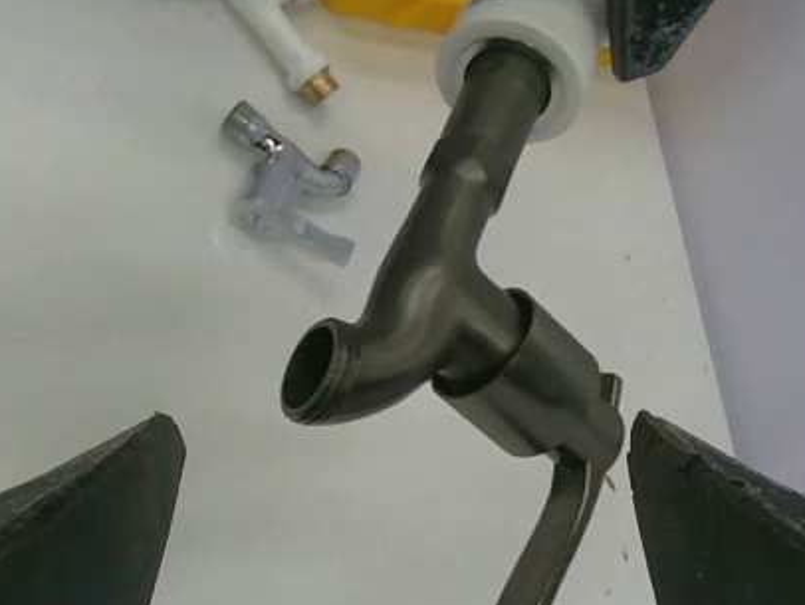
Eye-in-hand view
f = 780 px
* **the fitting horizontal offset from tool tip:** 2.7cm right
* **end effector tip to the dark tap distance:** 3.0cm
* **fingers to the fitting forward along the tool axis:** 8.4cm
